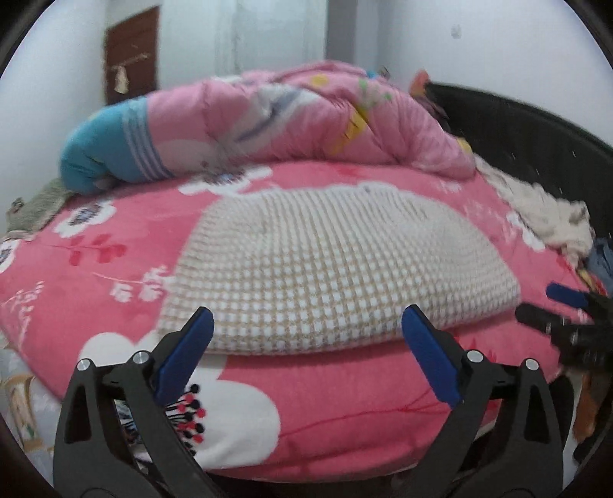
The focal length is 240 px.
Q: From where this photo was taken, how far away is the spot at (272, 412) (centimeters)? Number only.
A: 16.7
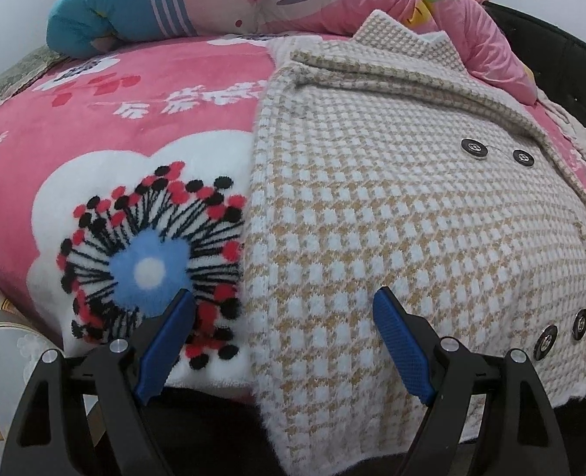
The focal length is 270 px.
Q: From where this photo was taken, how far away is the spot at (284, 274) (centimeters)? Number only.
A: 11.5
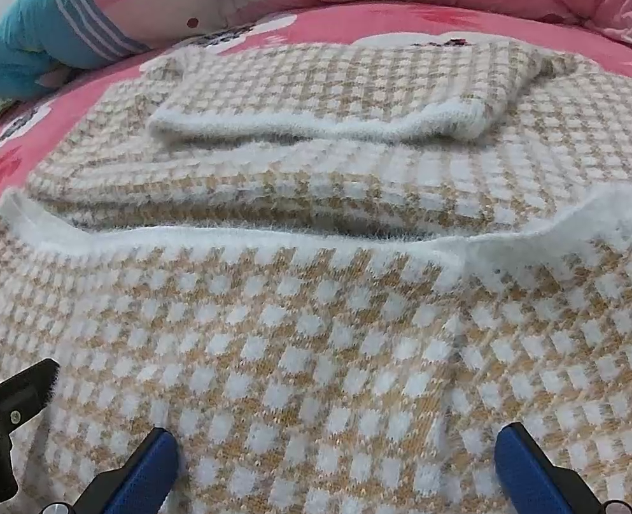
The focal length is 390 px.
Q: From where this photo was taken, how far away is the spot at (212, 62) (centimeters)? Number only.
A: 27.8
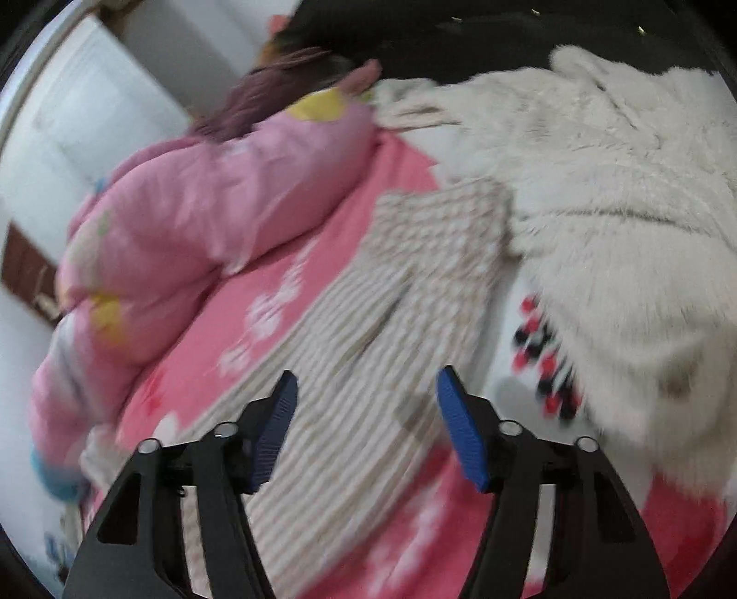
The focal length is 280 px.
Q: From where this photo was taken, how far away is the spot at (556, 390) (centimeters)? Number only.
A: 11.8
